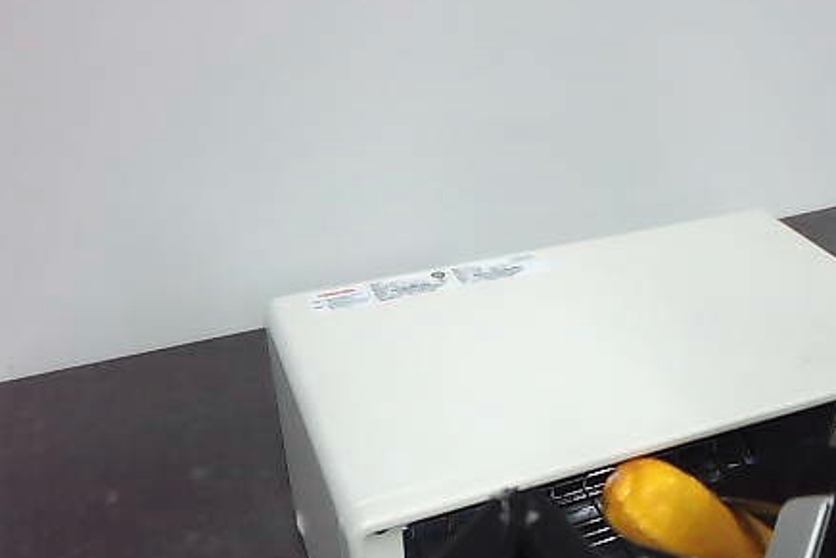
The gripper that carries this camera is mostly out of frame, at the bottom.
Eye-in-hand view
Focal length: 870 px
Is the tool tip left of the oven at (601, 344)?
Yes.
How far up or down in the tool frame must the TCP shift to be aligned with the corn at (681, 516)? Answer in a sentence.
It's 4.7 in down.
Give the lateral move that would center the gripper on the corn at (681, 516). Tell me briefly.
Roughly 2.5 in to the right.
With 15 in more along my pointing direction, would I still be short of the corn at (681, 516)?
No.
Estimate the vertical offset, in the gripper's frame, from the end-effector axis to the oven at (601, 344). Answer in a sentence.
The gripper should go 3.9 in down.
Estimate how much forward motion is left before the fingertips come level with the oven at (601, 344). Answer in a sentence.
The oven at (601, 344) is 13.6 in ahead.
